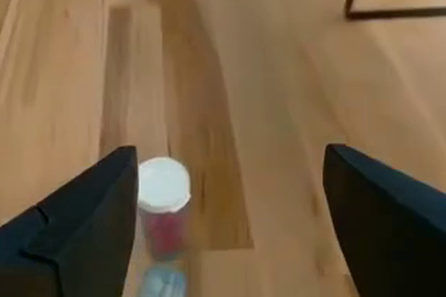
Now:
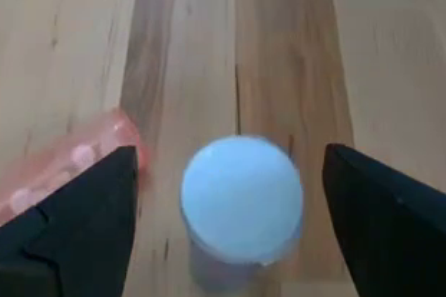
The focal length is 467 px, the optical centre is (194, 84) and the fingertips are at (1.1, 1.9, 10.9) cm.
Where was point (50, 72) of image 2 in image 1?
[53, 155]
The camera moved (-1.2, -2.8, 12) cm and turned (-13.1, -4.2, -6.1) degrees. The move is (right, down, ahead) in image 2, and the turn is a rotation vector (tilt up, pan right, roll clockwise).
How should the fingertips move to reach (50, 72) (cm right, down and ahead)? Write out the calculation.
Same point in image 1: (53, 155)
Lens distortion: small
With the camera's turn undone = (53, 155) rotated by (13.1, 4.2, 6.1) degrees = (89, 34)
Parallax in x = 89 - 50 = 39 px
Pixels from centre = 89 - 194 = -105 px
Depth = (focal length × move right - pixels from centre × move ahead) / parallax = (467 × (-1.2) - (-105) × 12) / 39 = (-560.4 - (-1260)) / 39 = 699.6 / 39 = 17.9 cm
Right of the camera = (x - centre x) × depth / focal length = (50 - 194) × 17.9 / 467 = -5.5 cm
Down from the camera = (y - centre y) × depth / focal length = (72 - 84) × 17.9 / 467 = -0.5 cm
From the fingertips = (right, down, depth) - fingertips = (-5.5, -0.5, 17.9) - (1.1, 1.9, 10.9) = (-6.6, -2.4, 7.0) cm
Would closing now pinch that exact spot? no
